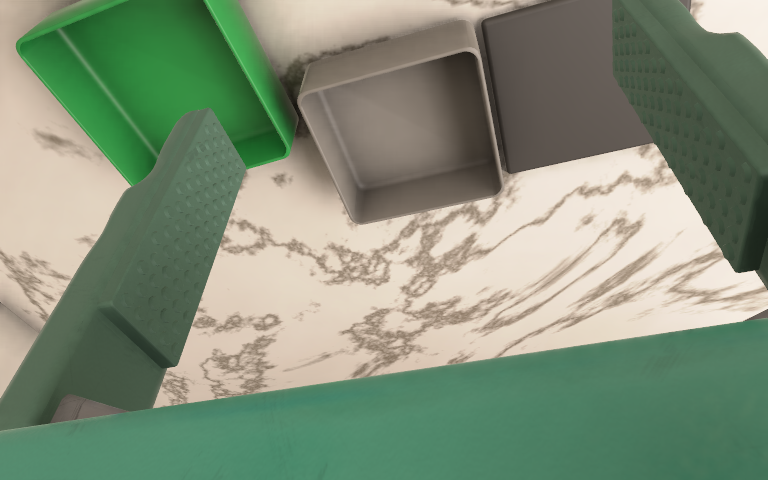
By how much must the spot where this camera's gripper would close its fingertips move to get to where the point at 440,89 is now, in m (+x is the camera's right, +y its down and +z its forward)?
(0.038, -0.078, 0.271)

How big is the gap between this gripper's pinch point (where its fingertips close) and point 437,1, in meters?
0.262

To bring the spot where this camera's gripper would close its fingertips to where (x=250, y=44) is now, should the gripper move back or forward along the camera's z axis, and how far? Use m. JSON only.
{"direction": "forward", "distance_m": 0.229}

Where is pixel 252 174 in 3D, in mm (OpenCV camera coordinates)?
(-119, -59, 477)

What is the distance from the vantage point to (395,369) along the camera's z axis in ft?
2.283

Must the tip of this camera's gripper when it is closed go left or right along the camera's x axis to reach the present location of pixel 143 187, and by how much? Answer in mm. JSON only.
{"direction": "left", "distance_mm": 61}

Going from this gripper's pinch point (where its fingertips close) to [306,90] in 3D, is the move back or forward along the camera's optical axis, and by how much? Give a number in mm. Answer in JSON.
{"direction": "forward", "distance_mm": 223}

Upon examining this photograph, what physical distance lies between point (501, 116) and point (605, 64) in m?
0.083

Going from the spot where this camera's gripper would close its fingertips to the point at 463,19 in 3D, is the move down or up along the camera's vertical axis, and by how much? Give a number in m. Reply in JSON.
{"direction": "up", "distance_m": 0.118}

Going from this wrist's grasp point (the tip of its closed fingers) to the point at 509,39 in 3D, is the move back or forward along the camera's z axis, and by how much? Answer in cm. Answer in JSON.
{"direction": "forward", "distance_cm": 23.7}

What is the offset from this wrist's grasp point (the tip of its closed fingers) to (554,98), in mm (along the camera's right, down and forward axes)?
(127, -70, 268)

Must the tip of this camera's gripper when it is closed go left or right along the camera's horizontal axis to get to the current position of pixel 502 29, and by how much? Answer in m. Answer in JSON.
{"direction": "right", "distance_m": 0.078}

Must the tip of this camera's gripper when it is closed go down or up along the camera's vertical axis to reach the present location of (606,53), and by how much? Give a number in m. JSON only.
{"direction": "up", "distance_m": 0.096}

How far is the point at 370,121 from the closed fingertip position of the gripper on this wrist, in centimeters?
29.8

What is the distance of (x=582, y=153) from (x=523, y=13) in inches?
5.31

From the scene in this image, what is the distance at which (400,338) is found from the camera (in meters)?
0.647

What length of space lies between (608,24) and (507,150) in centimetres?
11.9

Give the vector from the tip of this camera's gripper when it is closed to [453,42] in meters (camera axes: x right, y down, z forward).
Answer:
(0.040, -0.091, 0.208)

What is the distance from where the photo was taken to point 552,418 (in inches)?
1.72

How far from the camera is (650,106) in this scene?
10.9 cm
